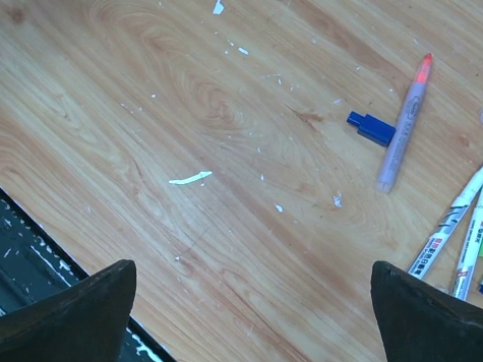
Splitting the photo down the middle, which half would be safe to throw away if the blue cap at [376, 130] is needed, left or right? left
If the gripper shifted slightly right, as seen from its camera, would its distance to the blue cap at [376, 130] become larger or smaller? smaller
